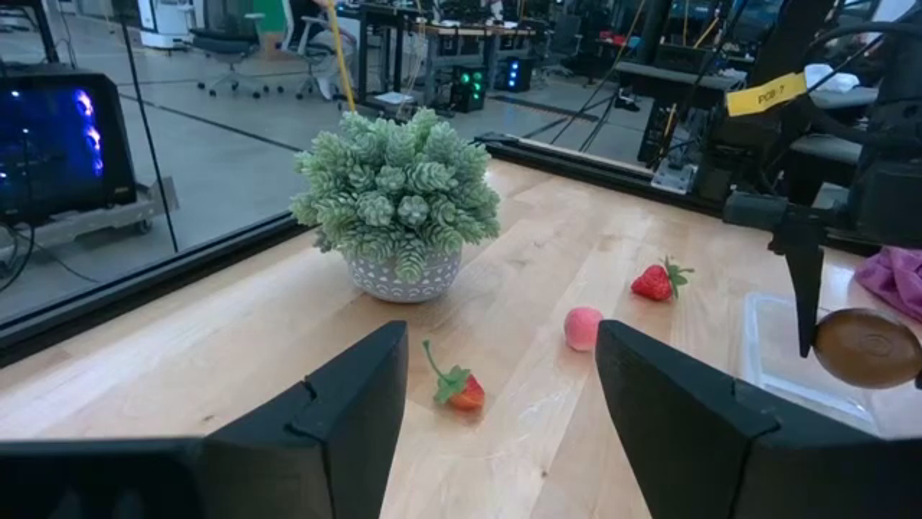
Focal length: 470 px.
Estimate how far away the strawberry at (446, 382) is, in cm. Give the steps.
Physical size ≈ 2.3 cm
Edge pixels: (435, 398), (458, 366)
Size in the image = √((458 − 435)² + (398 − 366)²) = 39 px
Depth = focal length × physical size ÷ size in the image = 470 × 2.3 ÷ 39 = 27.7 cm
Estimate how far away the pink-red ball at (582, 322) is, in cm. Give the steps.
Physical size ≈ 3.3 cm
Edge pixels: (575, 350), (587, 307)
Size in the image = √((587 − 575)² + (350 − 307)²) = 45 px
Depth = focal length × physical size ÷ size in the image = 470 × 3.3 ÷ 45 = 34.5 cm
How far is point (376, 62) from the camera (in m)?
3.77
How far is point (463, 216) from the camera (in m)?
0.33
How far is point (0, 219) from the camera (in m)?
1.61
